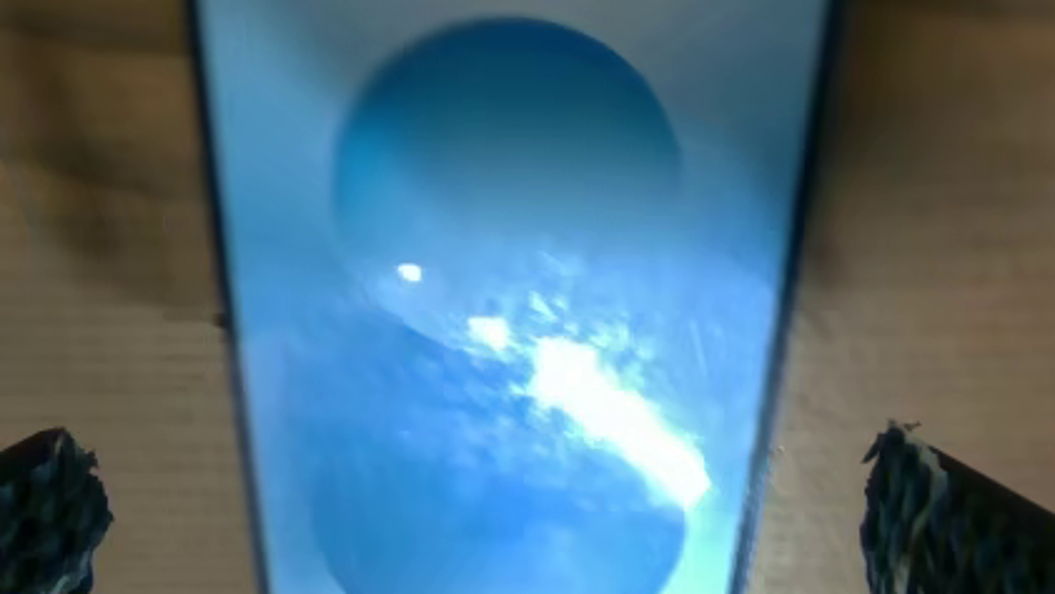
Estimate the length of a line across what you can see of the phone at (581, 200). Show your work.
True size ≈ 7.9 cm
Opposite edges: (214, 200), (803, 200)
Size in pixels = 803 − 214 = 589 px
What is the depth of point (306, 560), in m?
0.132
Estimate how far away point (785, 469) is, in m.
0.126
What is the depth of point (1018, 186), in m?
0.108
